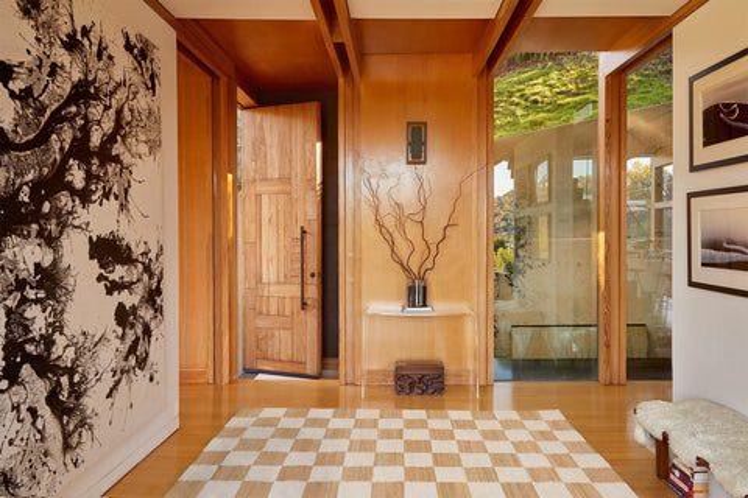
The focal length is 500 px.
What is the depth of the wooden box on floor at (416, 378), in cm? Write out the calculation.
Edges: (394, 378), (445, 378)
True size: about 38.2 cm
Size in the image = 445 - 394 = 51 px
Depth = focal length * true size / size in the image = 500 * 38.2 / 51 = 374.5 cm
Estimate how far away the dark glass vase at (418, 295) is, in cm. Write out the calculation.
Edges: (417, 279), (417, 308)
True size: about 22.4 cm
Size in the image = 308 - 279 = 29 px
Depth = focal length * true size / size in the image = 500 * 22.4 / 29 = 386.2 cm
